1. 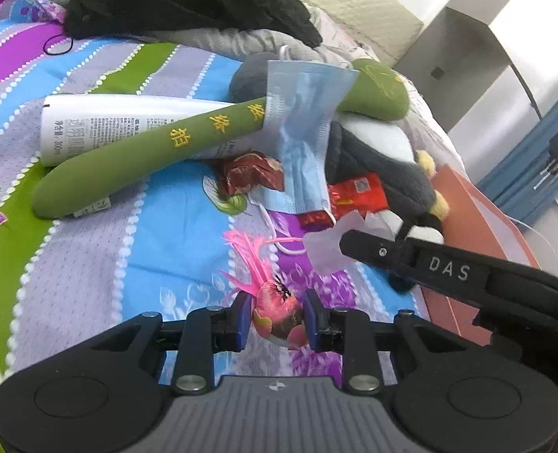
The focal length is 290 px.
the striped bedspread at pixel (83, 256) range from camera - 15.6 cm
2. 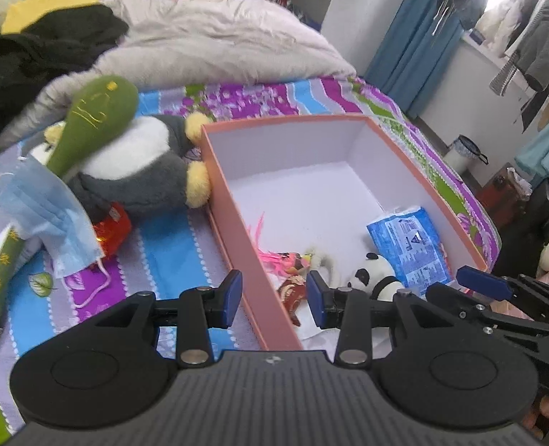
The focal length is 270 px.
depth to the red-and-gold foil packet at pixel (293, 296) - 31.6 cm
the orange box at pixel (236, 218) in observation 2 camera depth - 26.7 cm
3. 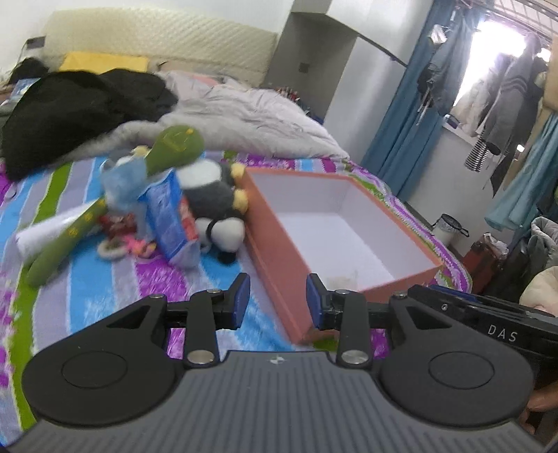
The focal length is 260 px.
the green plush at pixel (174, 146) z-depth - 46.4 cm
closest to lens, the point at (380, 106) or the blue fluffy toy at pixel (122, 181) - The blue fluffy toy at pixel (122, 181)
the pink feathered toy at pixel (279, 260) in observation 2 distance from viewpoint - 35.2 cm
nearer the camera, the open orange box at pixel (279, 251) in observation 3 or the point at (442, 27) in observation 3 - The open orange box at pixel (279, 251) in observation 3
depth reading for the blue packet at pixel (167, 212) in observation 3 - 38.5 cm
